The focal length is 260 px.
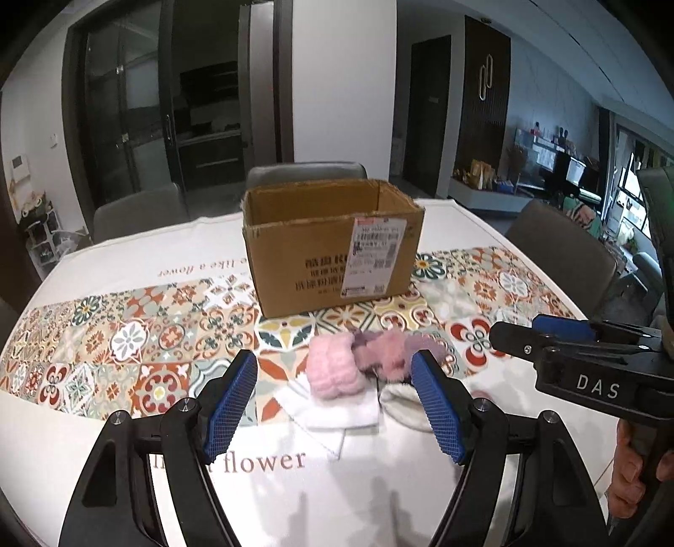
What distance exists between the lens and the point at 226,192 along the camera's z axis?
9.285 ft

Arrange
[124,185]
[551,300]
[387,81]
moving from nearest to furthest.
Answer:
[551,300] → [387,81] → [124,185]

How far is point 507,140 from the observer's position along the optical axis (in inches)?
83.25

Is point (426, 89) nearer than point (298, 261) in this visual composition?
No

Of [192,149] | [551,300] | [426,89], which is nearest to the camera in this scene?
[551,300]

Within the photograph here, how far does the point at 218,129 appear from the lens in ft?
9.010

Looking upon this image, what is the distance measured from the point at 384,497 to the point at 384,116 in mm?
1623

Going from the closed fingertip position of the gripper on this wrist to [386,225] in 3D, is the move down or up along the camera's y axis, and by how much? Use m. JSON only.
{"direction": "up", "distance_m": 0.111}

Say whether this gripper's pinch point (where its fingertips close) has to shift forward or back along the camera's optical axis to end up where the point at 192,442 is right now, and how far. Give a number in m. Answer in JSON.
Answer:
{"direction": "back", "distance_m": 0.072}

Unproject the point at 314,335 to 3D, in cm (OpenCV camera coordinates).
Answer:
(-2.6, 6.7, 35.2)

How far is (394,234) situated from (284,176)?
1.645 feet

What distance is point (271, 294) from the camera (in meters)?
0.339

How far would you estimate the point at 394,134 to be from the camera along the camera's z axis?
3.147 meters

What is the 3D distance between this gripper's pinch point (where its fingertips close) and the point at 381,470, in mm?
176

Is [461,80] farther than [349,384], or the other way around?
[461,80]

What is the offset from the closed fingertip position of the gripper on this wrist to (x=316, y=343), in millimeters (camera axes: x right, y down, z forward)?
(-18, 28, 148)

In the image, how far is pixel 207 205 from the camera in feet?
8.286

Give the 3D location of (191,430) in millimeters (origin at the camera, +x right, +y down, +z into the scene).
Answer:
(-45, 46, 64)

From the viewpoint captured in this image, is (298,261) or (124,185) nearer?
(298,261)

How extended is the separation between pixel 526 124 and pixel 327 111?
8.651 ft

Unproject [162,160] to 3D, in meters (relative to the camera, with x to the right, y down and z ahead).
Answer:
(-1.082, -0.797, 1.226)

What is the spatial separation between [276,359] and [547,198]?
3.587 m

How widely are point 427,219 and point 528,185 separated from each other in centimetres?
304.8

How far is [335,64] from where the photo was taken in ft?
3.317

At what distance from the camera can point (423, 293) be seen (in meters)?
0.420

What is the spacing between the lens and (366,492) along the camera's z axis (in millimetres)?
191

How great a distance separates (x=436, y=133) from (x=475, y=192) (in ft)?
3.279
